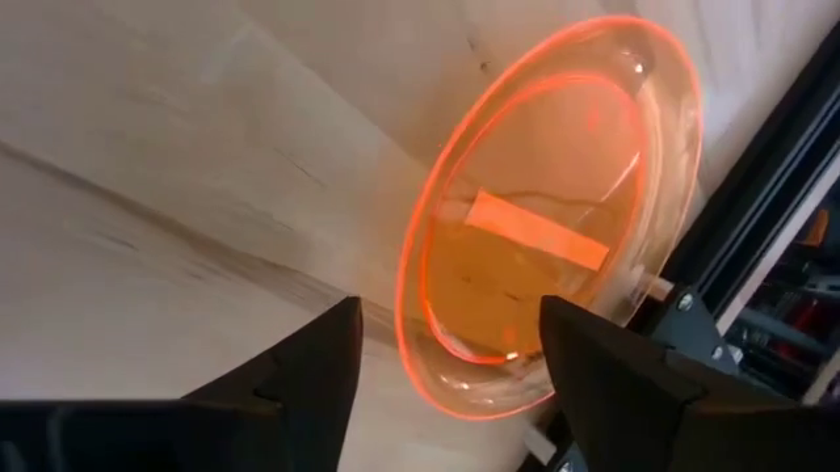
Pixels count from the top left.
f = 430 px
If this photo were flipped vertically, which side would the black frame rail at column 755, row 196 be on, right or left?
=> Right
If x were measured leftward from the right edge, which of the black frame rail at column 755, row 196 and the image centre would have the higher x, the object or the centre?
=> The centre
